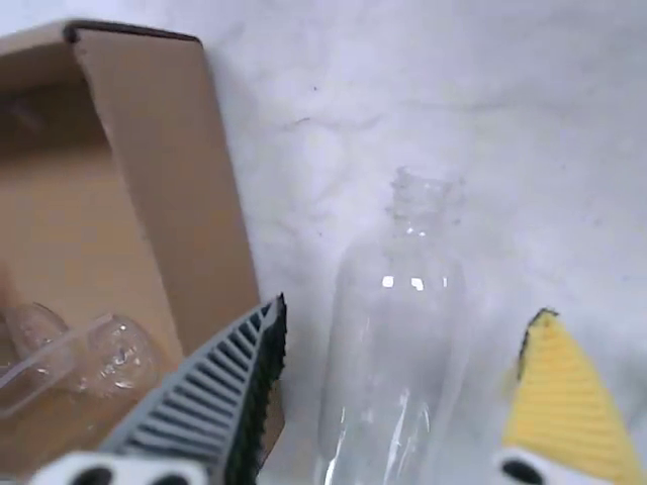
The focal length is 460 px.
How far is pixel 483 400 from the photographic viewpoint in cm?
16.0

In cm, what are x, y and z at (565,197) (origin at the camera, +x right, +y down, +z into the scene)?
(6.9, -1.2, 12.9)

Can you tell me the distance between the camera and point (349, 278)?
0.160 metres

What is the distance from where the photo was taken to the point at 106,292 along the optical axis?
20.3 cm

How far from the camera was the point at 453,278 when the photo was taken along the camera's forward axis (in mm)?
148

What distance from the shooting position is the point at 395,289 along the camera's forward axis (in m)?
0.155

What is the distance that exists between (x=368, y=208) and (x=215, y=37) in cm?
7.5

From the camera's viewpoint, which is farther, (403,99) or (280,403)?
(280,403)

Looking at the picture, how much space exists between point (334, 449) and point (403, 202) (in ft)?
0.345

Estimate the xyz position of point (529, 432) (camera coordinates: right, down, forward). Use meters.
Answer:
(0.039, 0.036, 0.085)

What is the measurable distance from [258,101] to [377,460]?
0.461 feet

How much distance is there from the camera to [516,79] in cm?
12.3

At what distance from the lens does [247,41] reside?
147mm

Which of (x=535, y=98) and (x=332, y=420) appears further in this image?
(x=332, y=420)

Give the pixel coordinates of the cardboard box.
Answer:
(153,202)

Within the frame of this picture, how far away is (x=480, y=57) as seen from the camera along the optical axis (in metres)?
0.123

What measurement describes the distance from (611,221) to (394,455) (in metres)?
0.113

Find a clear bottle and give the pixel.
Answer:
(404,263)
